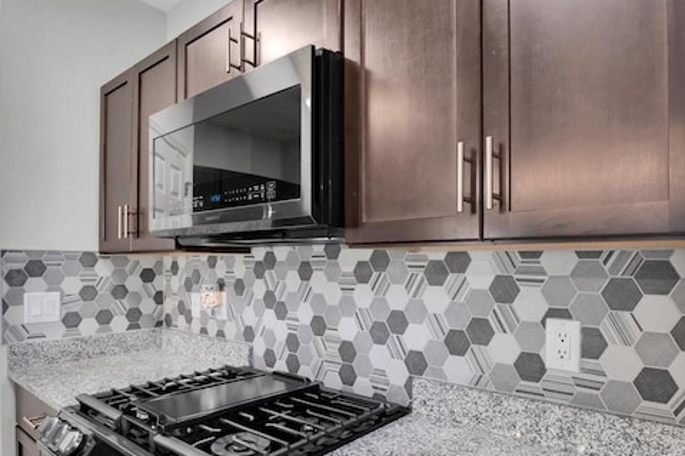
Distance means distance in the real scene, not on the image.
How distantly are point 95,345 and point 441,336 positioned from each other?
1.73 metres

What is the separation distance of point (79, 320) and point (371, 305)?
1500 millimetres

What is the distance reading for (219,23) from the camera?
159 centimetres

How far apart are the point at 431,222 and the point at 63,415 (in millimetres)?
1302

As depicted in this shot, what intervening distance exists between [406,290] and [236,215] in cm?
54

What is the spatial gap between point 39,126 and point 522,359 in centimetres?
217

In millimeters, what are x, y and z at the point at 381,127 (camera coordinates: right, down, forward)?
(93, -234, 1123)

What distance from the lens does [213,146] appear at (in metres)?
1.46

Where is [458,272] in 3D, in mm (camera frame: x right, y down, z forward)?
(326, 125, 1304)

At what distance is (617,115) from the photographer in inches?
30.1

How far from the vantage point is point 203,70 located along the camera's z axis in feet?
5.43

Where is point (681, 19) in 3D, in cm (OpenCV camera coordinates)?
(51, -32, 71)

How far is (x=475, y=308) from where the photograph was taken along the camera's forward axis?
1258mm

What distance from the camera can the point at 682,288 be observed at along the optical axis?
95 centimetres

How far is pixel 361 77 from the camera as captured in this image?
3.85 feet

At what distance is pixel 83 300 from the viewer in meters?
2.25

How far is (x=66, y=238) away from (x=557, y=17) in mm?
2159

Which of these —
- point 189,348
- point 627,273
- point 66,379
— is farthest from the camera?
point 189,348

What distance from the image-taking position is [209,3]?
2285 mm

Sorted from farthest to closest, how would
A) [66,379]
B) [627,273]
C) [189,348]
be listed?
[189,348]
[66,379]
[627,273]

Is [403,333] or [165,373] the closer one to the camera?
[403,333]

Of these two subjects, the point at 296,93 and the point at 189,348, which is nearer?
the point at 296,93

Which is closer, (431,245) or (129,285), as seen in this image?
(431,245)
